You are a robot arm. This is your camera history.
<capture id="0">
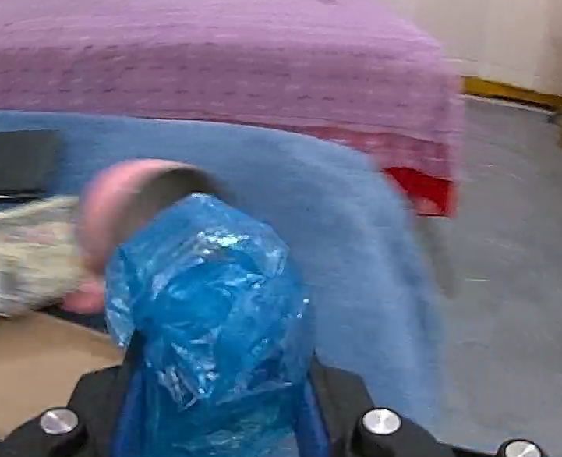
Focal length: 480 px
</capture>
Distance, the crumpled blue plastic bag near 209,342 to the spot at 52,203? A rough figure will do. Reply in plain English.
distance from the crumpled blue plastic bag near 209,342 to the spot at 52,203 is roughly 27 centimeters
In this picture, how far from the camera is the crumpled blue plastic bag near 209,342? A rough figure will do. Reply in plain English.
From where the picture was taken, the crumpled blue plastic bag near 209,342 is about 9 centimeters away.
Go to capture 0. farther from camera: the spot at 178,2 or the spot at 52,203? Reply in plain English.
Seen from the camera, of the spot at 178,2 and the spot at 52,203 the further one is the spot at 178,2.
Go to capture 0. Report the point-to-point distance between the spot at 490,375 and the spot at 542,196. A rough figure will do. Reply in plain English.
The distance from the spot at 490,375 to the spot at 542,196 is 91 centimeters.
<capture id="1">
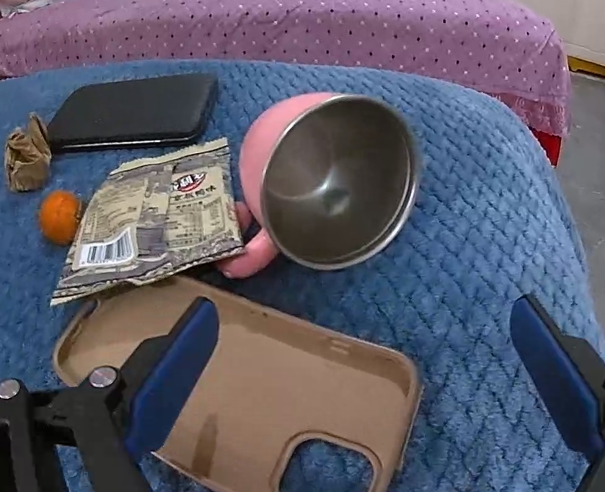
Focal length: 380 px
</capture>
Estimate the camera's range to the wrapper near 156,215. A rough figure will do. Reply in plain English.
The wrapper near 156,215 has a depth from the camera of 18 centimeters.
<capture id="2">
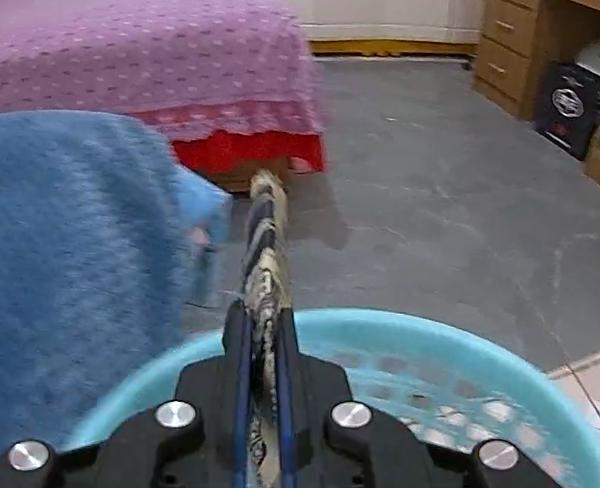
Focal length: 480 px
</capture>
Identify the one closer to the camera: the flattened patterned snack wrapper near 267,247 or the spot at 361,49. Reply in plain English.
Comparing the flattened patterned snack wrapper near 267,247 and the spot at 361,49, the smaller distance from the camera belongs to the flattened patterned snack wrapper near 267,247.
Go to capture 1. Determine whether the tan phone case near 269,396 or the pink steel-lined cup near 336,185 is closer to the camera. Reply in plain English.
Measured from the camera, the closer of the tan phone case near 269,396 and the pink steel-lined cup near 336,185 is the tan phone case.
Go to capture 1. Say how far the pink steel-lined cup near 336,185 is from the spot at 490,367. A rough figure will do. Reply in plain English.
distance from the pink steel-lined cup near 336,185 to the spot at 490,367 is roughly 12 centimeters
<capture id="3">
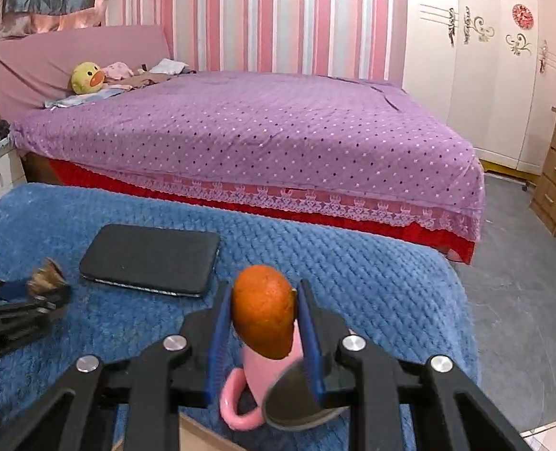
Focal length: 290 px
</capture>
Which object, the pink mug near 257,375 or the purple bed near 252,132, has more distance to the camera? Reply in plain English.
Of the two, the pink mug near 257,375 and the purple bed near 252,132, the farther is the purple bed.
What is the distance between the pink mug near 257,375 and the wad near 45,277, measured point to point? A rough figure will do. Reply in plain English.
The segment joining the pink mug near 257,375 and the wad near 45,277 has a length of 21 centimeters.
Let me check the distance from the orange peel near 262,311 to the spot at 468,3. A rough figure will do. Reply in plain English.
From the orange peel near 262,311 to the spot at 468,3 it is 245 centimeters.
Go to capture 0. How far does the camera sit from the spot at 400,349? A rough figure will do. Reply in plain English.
The distance between the lens and the spot at 400,349 is 26 centimeters.
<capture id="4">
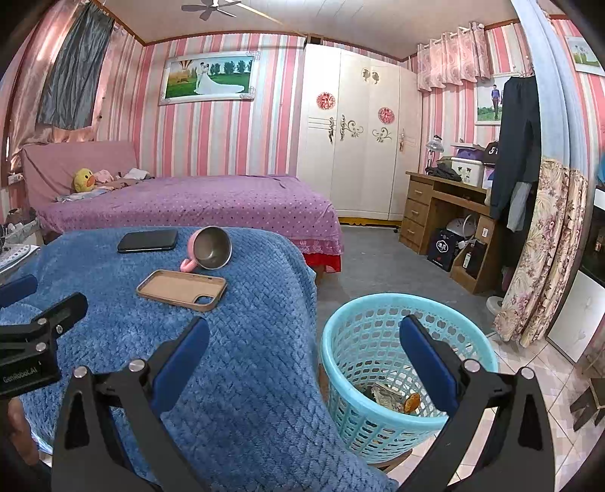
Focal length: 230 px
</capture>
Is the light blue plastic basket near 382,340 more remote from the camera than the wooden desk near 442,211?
no
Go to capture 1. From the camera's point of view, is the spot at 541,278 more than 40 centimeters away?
no
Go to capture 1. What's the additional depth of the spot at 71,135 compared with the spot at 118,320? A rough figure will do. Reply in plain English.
Subtracting the depth of the spot at 118,320 from that of the spot at 71,135 gives 9 centimeters.
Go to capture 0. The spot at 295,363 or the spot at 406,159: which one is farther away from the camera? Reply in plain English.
Of the spot at 295,363 and the spot at 406,159, the more remote from the camera is the spot at 406,159.
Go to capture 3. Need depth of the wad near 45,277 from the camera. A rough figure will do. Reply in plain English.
By my estimate, the wad near 45,277 is 20 centimeters from the camera.
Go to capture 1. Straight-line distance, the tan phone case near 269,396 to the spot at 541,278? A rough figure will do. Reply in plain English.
Taking depth into account, the tan phone case near 269,396 and the spot at 541,278 are 14 centimeters apart.
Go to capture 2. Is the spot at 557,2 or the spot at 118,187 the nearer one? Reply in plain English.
Between the spot at 557,2 and the spot at 118,187, the one closer to the camera is the spot at 118,187.
